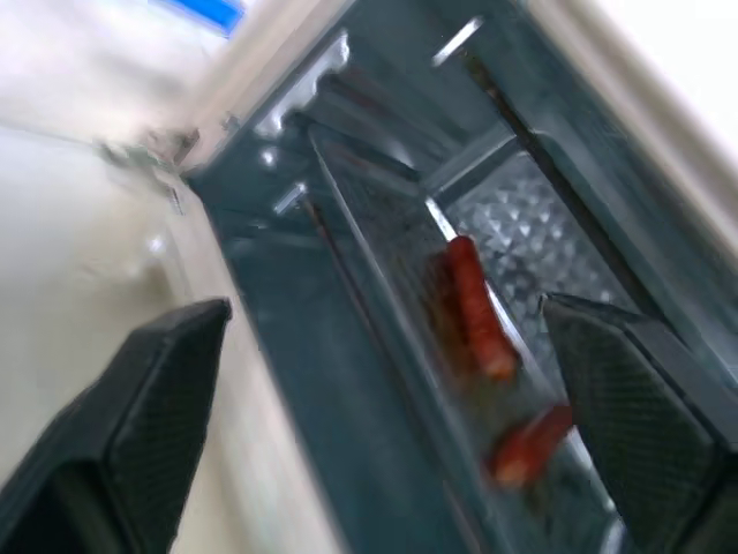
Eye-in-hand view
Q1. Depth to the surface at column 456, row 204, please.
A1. around 18.9in

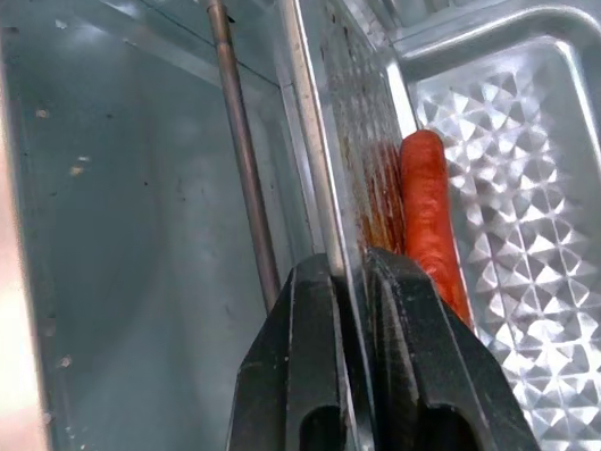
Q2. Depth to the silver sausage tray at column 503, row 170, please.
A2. around 9.2in

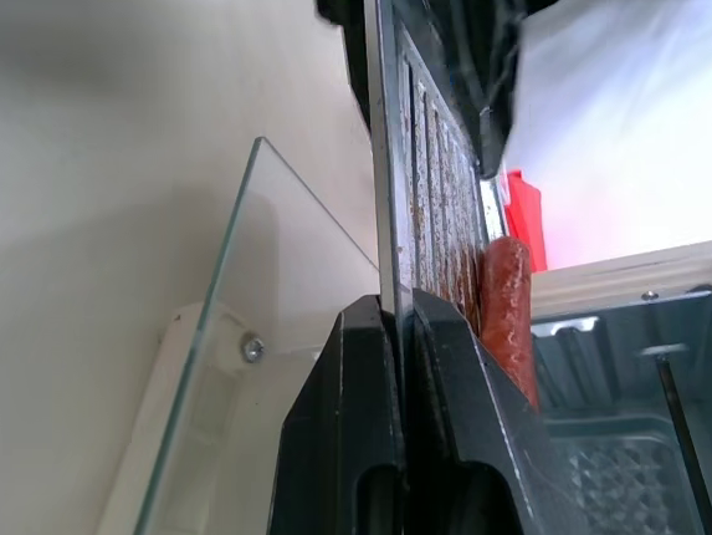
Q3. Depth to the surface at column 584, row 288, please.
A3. around 10.4in

